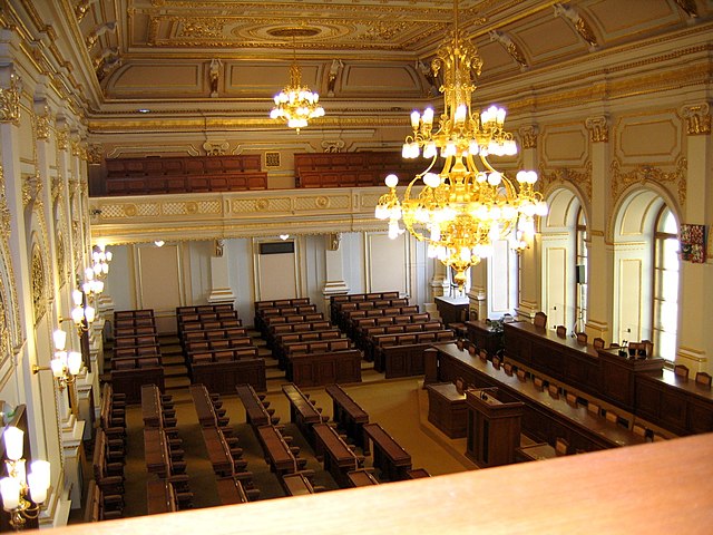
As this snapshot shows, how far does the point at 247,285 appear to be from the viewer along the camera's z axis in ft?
69.3

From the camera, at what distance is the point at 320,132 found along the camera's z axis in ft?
70.1

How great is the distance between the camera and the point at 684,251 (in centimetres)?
1205

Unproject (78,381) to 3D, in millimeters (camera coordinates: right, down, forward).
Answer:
(-4363, 1792, 11477)

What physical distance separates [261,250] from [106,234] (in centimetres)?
505

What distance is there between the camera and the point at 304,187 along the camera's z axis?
19.4 m

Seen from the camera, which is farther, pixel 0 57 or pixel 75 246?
pixel 75 246

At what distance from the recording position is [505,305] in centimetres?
1888

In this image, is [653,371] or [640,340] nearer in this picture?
[653,371]

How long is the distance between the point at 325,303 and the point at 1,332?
16112 mm

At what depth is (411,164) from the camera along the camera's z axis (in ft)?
69.7

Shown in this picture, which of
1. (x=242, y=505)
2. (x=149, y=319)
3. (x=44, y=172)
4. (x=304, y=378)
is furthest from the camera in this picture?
(x=149, y=319)

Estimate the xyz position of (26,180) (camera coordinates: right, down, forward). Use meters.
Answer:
(-3.25, -0.86, 7.20)

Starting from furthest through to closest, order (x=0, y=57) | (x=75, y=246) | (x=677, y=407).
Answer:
(x=75, y=246) > (x=677, y=407) > (x=0, y=57)

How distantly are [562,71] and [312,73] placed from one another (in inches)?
296

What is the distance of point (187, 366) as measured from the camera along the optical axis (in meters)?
16.9

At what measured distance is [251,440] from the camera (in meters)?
13.0

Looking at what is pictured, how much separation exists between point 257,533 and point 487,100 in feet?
58.4

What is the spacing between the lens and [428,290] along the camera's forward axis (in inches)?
876

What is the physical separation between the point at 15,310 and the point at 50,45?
3.84 meters

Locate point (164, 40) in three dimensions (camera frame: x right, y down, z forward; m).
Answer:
(-4.54, -5.35, 17.27)

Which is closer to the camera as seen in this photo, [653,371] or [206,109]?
[653,371]

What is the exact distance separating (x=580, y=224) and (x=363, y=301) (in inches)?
253
